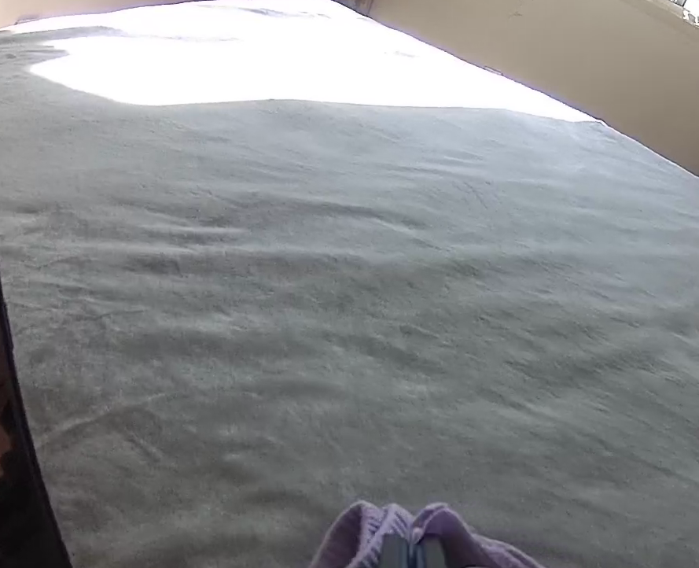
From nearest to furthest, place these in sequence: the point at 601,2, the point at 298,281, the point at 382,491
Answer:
the point at 382,491 < the point at 298,281 < the point at 601,2

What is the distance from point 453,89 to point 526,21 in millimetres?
1530

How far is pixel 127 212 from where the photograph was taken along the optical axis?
1.139ft

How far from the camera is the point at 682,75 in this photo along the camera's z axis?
203.2 cm

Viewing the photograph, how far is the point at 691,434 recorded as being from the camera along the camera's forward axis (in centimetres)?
31.9

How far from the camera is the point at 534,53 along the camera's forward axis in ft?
7.316

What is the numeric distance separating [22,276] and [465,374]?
23.8cm

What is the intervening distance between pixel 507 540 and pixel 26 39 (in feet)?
2.510

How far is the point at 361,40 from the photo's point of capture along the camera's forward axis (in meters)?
1.139

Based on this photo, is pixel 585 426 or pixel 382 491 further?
pixel 585 426

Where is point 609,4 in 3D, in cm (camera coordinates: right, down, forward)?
(99.9, -120.0, 205.4)

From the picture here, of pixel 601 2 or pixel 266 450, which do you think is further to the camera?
pixel 601 2

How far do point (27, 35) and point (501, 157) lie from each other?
0.632 metres

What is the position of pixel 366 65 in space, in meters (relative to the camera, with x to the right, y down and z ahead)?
(0.020, -0.360, 0.920)

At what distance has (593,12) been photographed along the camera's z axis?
209.1 centimetres

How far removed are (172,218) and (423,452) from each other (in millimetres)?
213

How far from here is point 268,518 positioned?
0.636 ft

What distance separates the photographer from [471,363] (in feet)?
1.024

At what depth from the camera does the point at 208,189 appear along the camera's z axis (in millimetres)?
397

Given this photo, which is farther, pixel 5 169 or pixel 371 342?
pixel 5 169

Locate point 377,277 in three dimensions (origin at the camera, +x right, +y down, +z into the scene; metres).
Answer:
(0.017, -0.004, 0.355)

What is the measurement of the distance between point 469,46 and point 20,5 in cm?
172.2

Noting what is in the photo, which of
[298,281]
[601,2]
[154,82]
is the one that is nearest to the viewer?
[298,281]
